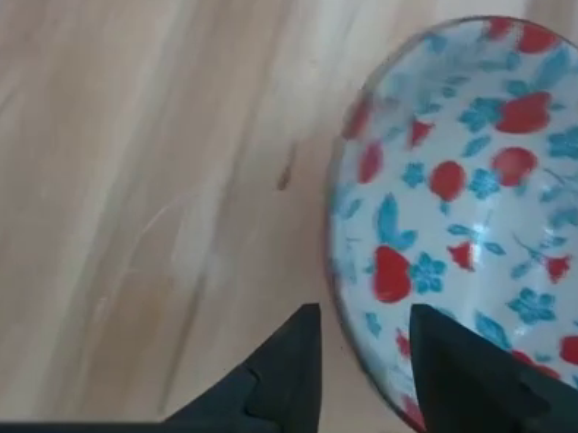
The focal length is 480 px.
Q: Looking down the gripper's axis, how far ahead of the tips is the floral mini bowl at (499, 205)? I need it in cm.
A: 7.3cm
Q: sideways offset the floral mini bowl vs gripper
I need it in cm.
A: Right: 5.6cm
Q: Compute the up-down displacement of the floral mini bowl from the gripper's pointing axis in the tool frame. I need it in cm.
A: Up: 0.5cm
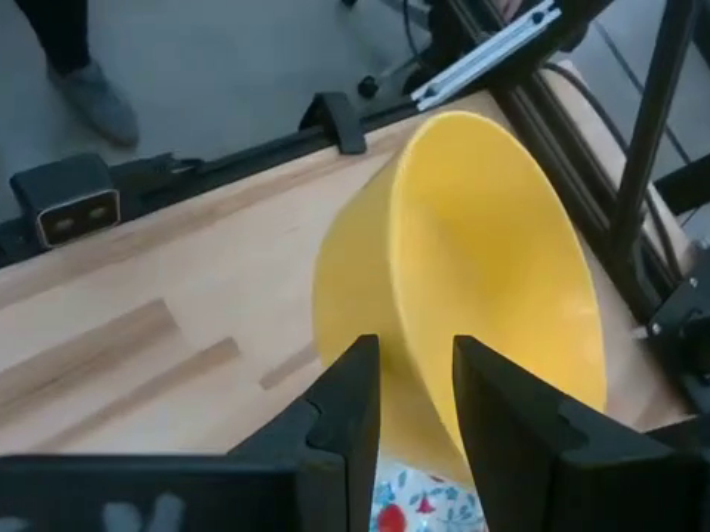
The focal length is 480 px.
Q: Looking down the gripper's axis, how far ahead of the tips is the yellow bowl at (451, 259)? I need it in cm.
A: 8.3cm
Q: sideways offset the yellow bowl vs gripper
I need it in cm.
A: Right: 2.1cm
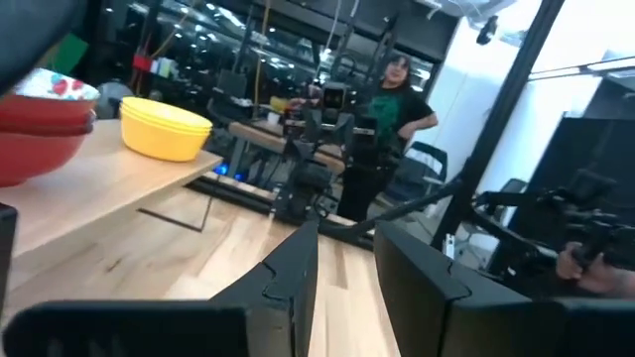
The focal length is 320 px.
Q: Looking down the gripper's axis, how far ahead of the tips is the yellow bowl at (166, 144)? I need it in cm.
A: 32.0cm
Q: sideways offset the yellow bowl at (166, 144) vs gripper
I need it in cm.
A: Left: 21.5cm
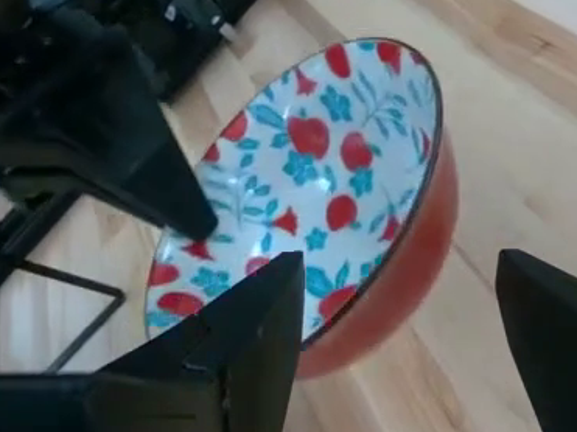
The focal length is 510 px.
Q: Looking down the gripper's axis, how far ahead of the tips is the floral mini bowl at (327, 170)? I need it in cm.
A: 8.8cm
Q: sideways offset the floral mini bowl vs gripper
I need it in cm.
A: Left: 2.3cm
